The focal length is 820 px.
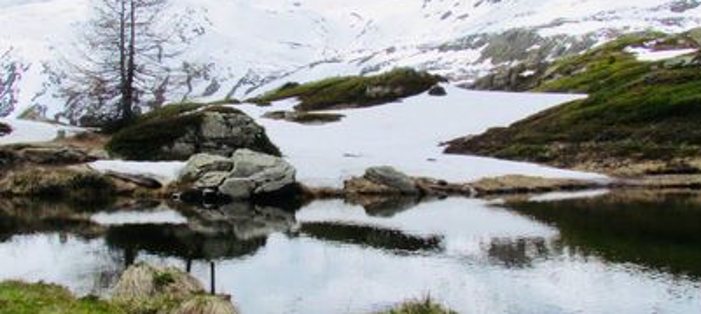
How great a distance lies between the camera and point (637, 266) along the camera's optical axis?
87.4 feet

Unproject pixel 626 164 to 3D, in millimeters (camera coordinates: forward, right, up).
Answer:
(59877, 19576, -548)

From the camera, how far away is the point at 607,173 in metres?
58.3

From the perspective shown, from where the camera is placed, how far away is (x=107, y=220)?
3891 cm

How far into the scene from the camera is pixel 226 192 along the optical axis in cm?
4865

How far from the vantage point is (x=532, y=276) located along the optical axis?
83.5ft

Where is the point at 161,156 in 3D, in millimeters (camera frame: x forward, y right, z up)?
(55915, -12969, 57)

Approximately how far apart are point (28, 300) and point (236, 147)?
40.6m

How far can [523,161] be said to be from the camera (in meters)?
62.5

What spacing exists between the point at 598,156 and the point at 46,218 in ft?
132

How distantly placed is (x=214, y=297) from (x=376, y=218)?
919 inches

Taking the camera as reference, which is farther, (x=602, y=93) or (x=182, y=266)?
(x=602, y=93)

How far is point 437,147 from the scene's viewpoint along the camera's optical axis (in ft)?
222

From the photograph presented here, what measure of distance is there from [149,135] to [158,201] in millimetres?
10995

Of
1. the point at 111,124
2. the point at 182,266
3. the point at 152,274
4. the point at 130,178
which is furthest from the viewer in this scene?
the point at 111,124

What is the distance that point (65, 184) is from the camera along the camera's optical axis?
5024 centimetres

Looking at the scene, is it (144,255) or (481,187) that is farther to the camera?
(481,187)

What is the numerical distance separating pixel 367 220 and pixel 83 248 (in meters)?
14.1

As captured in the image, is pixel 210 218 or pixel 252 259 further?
pixel 210 218

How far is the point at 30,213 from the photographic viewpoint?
41868 mm

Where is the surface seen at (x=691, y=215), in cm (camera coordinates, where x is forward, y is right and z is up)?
(3913, 1571, -270)

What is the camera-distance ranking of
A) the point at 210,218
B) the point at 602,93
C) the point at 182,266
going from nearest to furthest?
the point at 182,266 → the point at 210,218 → the point at 602,93

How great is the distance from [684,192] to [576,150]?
46.0 feet
